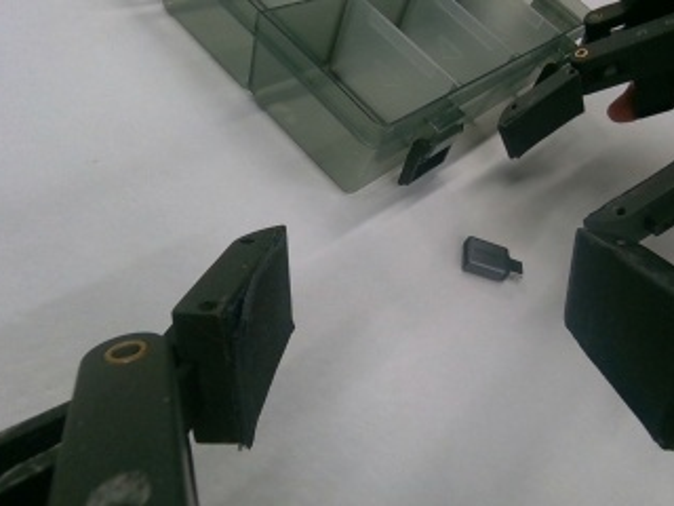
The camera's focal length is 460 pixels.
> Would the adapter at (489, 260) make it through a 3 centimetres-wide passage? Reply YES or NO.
YES.
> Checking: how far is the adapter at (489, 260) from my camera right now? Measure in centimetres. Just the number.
18.8
